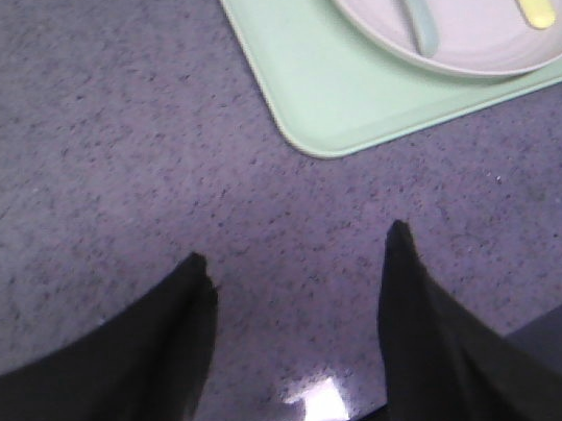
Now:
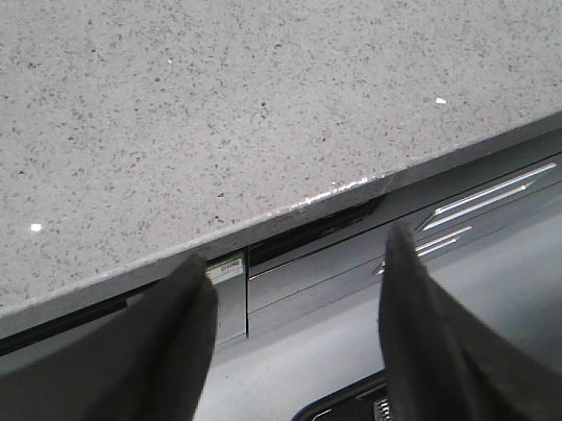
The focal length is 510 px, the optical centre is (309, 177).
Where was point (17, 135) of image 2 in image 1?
out of view
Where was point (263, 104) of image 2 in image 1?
hidden
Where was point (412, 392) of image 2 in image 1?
on the gripper
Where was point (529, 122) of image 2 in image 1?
hidden
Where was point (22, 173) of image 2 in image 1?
out of view
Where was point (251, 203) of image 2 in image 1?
out of view
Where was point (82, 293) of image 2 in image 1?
out of view
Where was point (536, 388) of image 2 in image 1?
on the gripper
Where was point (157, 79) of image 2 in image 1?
hidden
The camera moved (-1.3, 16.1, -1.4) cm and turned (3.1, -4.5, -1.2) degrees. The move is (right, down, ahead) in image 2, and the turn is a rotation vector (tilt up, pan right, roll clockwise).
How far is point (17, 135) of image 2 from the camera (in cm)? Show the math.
Same point in image 1: out of view, so can't triangulate
Depth by eye ≈ 26.7 cm
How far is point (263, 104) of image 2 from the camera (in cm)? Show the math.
Same point in image 1: hidden, so can't triangulate
Depth by eye ≈ 29.0 cm
